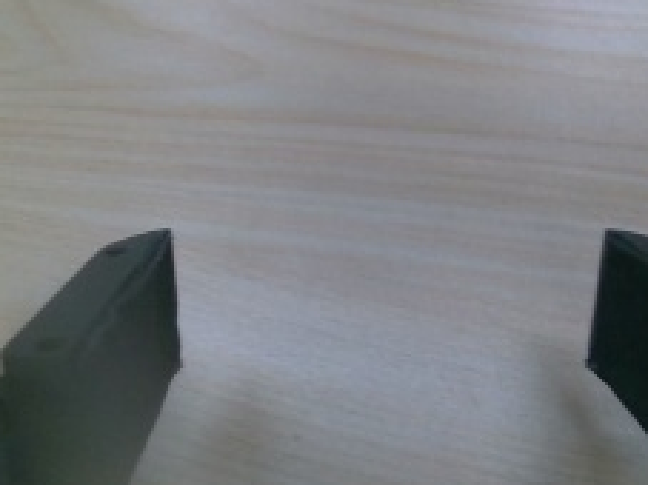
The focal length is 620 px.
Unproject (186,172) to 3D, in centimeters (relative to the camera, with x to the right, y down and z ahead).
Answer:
(-3.3, -1.7, 14.8)

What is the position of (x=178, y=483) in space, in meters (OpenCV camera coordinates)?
(-0.027, 0.045, 0.116)

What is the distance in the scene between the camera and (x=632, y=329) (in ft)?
0.281

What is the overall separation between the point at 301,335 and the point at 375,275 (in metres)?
0.020

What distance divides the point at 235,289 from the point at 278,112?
1.89 inches

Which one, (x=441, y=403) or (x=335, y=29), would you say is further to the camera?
(x=335, y=29)

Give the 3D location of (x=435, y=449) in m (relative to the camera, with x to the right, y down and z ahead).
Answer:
(0.021, 0.038, 0.114)

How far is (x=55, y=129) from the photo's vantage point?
15.9 cm

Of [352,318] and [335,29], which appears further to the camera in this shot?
[335,29]

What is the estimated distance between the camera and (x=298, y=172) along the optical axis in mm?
145

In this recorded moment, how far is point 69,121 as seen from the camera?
16.0cm

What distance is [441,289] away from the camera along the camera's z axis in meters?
0.128

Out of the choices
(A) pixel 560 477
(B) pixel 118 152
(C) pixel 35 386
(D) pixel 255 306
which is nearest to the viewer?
(C) pixel 35 386

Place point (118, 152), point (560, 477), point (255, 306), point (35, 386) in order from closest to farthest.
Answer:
point (35, 386) < point (560, 477) < point (255, 306) < point (118, 152)

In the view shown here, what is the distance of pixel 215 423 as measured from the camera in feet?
0.394

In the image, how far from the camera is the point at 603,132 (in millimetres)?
142

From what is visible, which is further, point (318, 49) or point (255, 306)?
point (318, 49)

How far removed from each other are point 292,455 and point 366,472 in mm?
14

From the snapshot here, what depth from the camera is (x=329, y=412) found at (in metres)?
0.119

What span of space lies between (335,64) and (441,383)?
86mm

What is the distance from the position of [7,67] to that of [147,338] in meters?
0.123

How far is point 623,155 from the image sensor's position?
0.454 feet

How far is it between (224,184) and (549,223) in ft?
0.242
